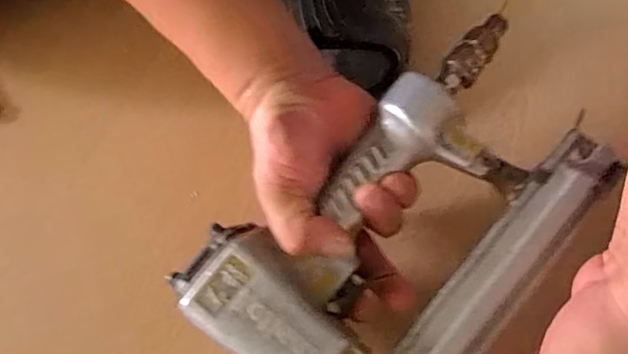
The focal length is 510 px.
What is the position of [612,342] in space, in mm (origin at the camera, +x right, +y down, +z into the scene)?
(129, 71, 196)

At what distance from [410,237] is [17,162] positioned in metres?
0.316

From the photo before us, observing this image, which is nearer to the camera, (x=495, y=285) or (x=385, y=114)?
(x=495, y=285)

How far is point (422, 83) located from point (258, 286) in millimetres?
149

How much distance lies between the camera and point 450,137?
29.9cm

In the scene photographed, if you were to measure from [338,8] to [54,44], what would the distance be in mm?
247

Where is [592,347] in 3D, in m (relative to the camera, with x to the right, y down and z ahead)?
(0.122, 0.074, 0.200)

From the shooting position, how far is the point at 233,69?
31.1 cm

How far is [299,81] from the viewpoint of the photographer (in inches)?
12.21

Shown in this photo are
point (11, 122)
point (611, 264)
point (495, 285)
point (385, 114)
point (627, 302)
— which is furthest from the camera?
point (11, 122)

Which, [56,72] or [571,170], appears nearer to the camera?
[571,170]

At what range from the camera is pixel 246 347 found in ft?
0.904

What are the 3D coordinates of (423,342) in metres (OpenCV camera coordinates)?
(0.063, 0.094, 0.277)

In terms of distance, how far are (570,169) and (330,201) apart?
0.144 metres

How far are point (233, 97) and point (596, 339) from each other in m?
0.237

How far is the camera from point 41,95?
474mm

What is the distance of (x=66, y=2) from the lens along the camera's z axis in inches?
19.44

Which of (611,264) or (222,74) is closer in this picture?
(611,264)

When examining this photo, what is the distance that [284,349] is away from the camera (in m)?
0.272

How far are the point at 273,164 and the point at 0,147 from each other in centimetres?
27.3

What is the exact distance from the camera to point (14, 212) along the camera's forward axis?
17.42 inches

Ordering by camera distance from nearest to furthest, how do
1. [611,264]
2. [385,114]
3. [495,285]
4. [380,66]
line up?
[611,264]
[495,285]
[385,114]
[380,66]

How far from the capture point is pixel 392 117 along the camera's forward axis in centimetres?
30.3
